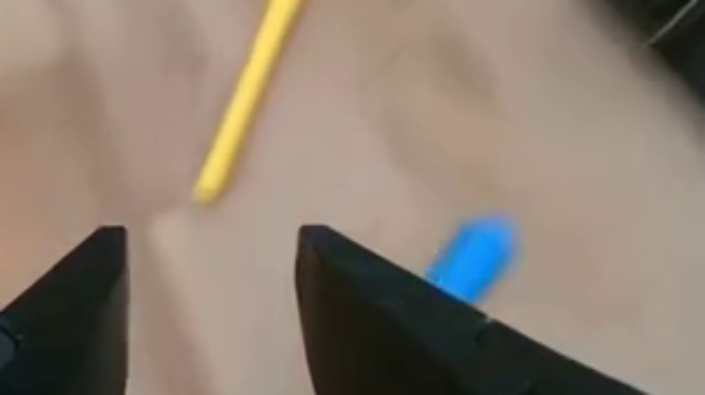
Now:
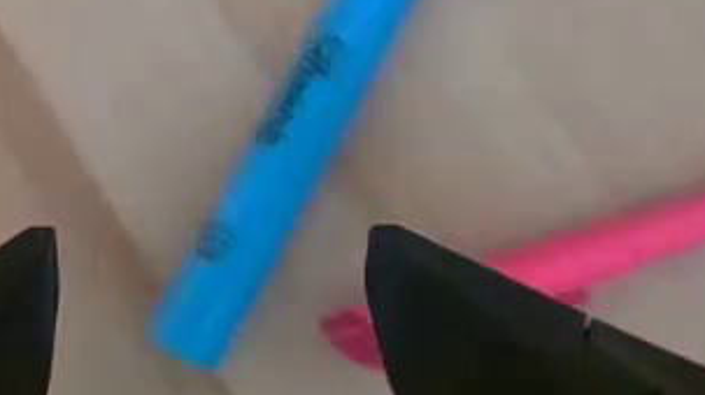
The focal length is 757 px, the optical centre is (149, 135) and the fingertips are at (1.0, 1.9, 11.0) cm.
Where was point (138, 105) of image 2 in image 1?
[257, 345]
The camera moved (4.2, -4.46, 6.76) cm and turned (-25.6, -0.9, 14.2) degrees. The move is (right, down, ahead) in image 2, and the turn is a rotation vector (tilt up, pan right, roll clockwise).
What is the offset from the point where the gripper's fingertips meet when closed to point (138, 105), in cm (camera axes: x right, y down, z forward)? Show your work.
Match in image 1: (257, 345)
Lens distortion: small
Corrected for the turn = (257, 345) rotated by (25.6, 0.9, -14.2) degrees = (273, -30)
Shift in x = 273 - 138 = 135 px
Pixels from centre = 273 - 149 = 124 px
Depth = (focal length × move right - pixels from centre × move ahead) / shift = (757 × 4.2 - 124 × 6.76) / 135 = (3179.4 - 838.24) / 135 = 2341.16 / 135 = 17.3 cm
Right of the camera = (x - centre x) × depth / focal length = (138 - 149) × 17.3 / 757 = -0.3 cm
Down from the camera = (y - centre y) × depth / focal length = (105 - 135) × 17.3 / 757 = -0.7 cm
From the fingertips = (right, down, depth) - fingertips = (-0.3, -0.7, 17.3) - (1.0, 1.9, 11.0) = (-1.3, -2.6, 6.3) cm
Between the fingers? no
